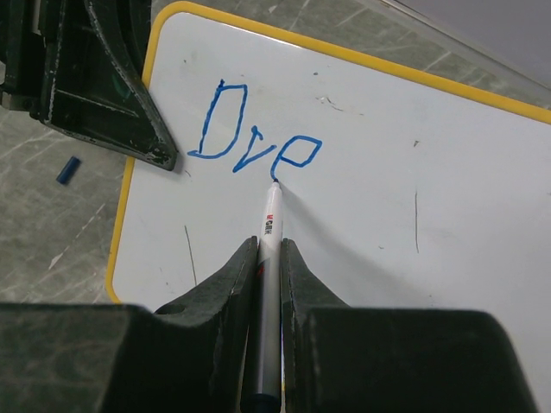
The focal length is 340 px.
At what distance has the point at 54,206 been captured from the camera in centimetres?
47.7

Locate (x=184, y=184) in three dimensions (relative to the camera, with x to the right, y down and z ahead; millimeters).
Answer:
(-56, -14, 211)

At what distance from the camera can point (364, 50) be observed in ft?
1.71

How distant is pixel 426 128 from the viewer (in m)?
0.17

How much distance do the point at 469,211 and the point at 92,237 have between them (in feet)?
1.50

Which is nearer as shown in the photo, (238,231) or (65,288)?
(238,231)

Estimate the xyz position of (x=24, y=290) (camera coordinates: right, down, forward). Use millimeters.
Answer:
(-331, 111, 449)

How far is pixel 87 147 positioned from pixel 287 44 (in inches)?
16.79

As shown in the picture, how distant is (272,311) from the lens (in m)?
0.10

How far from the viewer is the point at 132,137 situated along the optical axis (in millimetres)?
206

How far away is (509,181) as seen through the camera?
0.16 meters

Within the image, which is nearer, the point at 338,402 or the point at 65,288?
the point at 338,402

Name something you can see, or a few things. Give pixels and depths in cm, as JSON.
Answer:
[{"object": "white marker", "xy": [269, 250], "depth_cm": 13.4}, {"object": "board", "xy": [388, 198], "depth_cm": 18.1}]

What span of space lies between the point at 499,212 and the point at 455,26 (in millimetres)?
486

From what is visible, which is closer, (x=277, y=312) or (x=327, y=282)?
(x=277, y=312)

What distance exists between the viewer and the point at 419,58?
0.51 m

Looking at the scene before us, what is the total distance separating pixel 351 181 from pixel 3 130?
56.5 cm

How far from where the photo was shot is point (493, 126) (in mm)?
161
